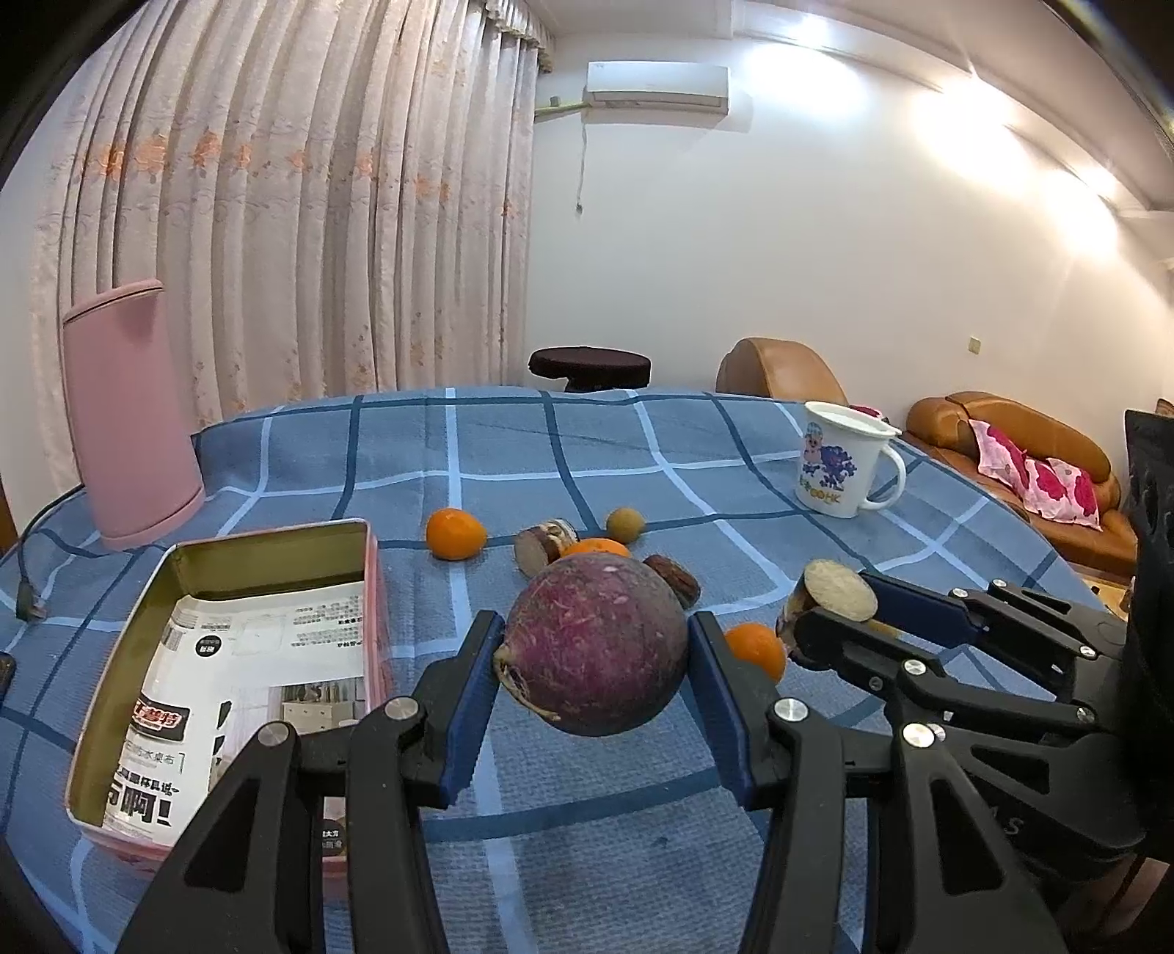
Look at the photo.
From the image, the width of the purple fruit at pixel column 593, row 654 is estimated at 4cm.
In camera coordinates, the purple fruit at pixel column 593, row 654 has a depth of 10cm.
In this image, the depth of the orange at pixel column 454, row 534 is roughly 29cm.
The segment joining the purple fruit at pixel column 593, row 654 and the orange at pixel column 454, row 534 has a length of 21cm.
